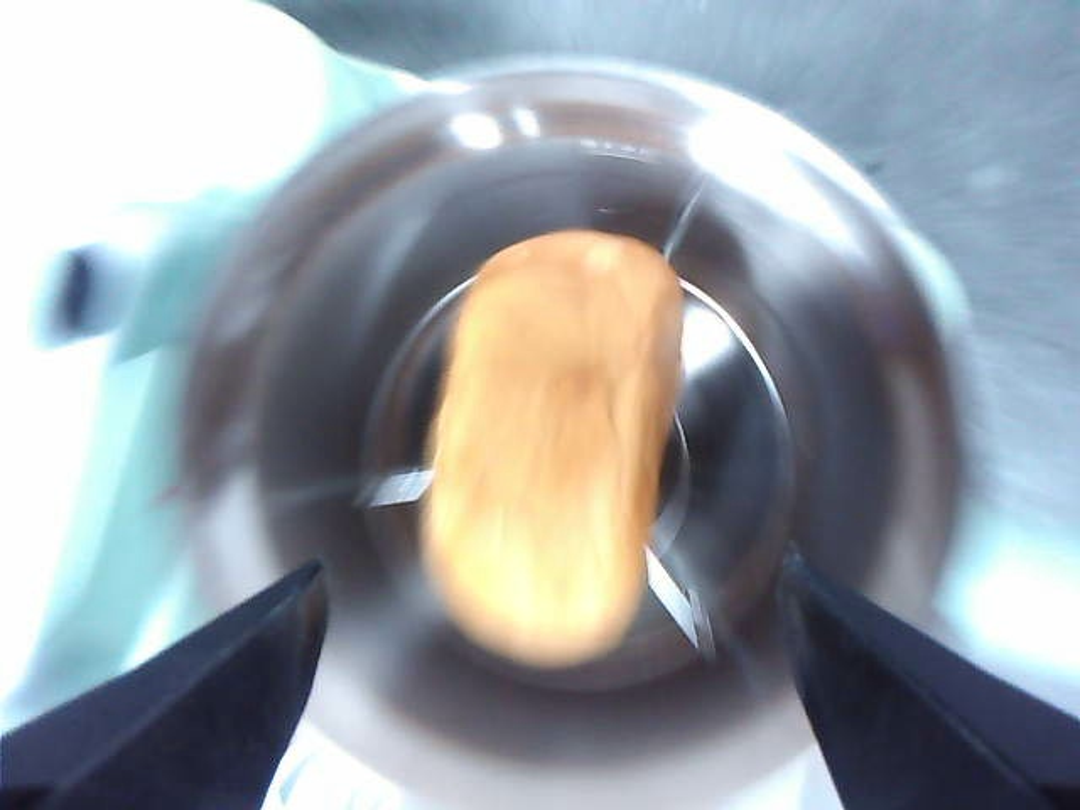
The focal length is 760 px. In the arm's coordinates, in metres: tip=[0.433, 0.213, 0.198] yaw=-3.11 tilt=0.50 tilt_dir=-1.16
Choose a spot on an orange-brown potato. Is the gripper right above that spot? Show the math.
Orange-brown potato: at (556, 441)
Spot straight below the gripper: (584, 565)
Offset right in the image ~ -0.005 m
Offset up in the image ~ 0.024 m
Image right, in the arm's axes = (cos(yaw), sin(yaw)) = (cos(-3.11), sin(-3.11)) = (-1.000, -0.032)
Image up, in the arm's axes = (-sin(yaw), cos(yaw)) = (0.032, -1.000)
Move = offset right * image right + offset up * image up = -0.005 * (-1.000, -0.032) + 0.024 * (0.032, -1.000) = (0.006, -0.024) m
New position = tip + move = (0.433, 0.213) + (0.006, -0.024) = (0.439, 0.189) m
Distance to move = sqrt(0.006**2 + (-0.024)**2) = 0.025 m
Lined up (within 0.02 m)? 0.025 >= 0.02, so no
